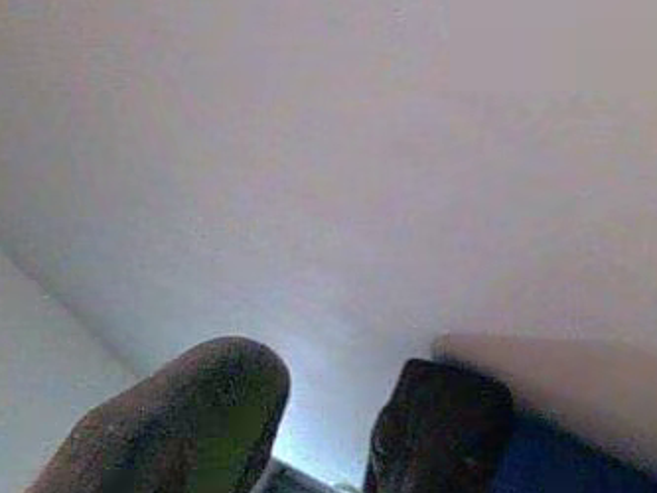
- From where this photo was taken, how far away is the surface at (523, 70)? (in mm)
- 654 mm
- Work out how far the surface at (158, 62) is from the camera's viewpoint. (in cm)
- 92.9 cm
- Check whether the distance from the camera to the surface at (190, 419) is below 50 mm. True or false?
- false
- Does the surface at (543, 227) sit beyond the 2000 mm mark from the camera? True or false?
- false
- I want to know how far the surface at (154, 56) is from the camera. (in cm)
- 92.2 cm
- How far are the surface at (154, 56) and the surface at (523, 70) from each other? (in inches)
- 17.3 in
